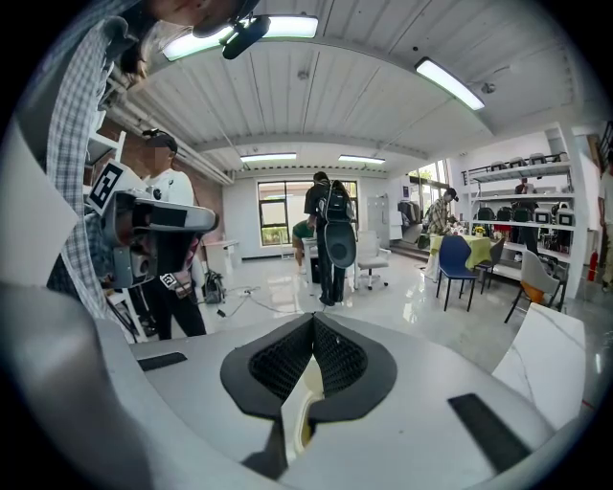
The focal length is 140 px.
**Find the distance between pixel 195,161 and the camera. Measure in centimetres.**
219.5 centimetres

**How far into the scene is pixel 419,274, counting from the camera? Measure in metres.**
2.347 metres

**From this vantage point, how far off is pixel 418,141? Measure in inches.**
94.6 inches

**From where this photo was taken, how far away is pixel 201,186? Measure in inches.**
113.9 inches

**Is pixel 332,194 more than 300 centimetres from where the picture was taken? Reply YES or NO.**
NO

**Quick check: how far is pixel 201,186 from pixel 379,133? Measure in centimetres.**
419.9 centimetres

